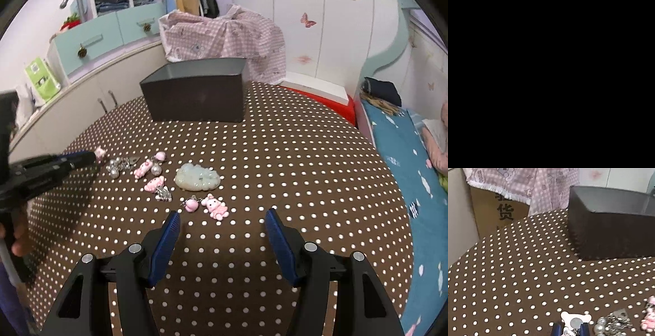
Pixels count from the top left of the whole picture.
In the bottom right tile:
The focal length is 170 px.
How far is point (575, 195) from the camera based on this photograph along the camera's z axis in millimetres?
217

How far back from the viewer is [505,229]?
10.86 inches

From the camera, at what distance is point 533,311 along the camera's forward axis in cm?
15.7

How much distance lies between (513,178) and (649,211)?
0.694 metres

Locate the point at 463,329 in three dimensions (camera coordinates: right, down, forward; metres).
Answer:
(-0.087, 0.069, 0.139)

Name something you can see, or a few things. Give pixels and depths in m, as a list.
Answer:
- dark open box (620, 231): 0.192 m
- round brown dotted table (504, 293): 0.174 m
- small pink bunny charm (569, 335): 0.118 m

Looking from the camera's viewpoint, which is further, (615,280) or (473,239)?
(473,239)

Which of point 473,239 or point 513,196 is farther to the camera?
point 473,239

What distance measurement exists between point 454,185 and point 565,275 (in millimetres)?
853

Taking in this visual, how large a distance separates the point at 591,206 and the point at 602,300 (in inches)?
4.02

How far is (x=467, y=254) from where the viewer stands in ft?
0.740

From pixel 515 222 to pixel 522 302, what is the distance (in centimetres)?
16.4

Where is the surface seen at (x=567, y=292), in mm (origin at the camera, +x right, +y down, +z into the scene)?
(16, 42, 175)

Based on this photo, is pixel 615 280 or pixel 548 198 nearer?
pixel 615 280

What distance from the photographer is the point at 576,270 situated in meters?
0.201

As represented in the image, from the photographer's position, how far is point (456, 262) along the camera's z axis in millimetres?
213

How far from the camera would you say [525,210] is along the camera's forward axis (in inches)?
36.18

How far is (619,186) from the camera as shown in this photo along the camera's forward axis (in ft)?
4.654
